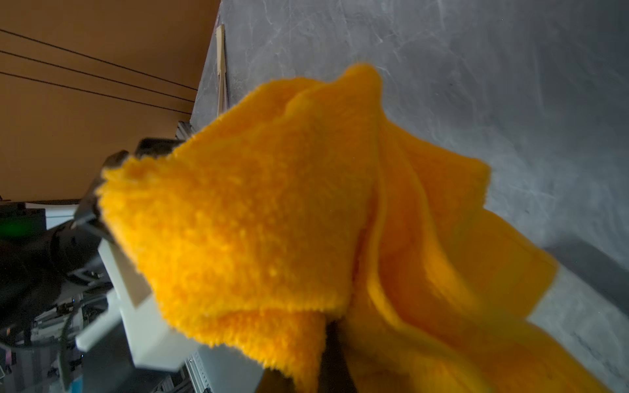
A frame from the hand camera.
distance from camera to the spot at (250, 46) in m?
0.454
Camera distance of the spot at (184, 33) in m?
0.538
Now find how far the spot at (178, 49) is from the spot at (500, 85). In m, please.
0.657
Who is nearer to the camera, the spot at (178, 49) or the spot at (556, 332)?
spot at (556, 332)
